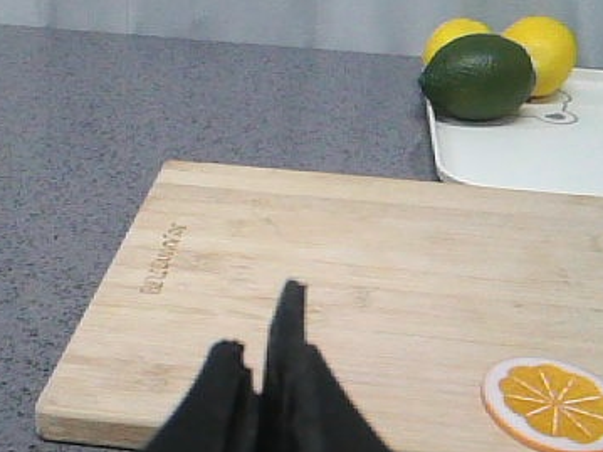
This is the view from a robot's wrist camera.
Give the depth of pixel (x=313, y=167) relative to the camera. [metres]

0.574 metres

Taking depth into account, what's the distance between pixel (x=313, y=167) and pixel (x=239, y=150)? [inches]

2.3 inches

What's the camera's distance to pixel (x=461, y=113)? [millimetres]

646 millimetres

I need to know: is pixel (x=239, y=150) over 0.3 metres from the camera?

yes

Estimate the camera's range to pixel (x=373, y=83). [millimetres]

741 millimetres

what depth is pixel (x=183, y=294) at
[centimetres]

39.8 centimetres

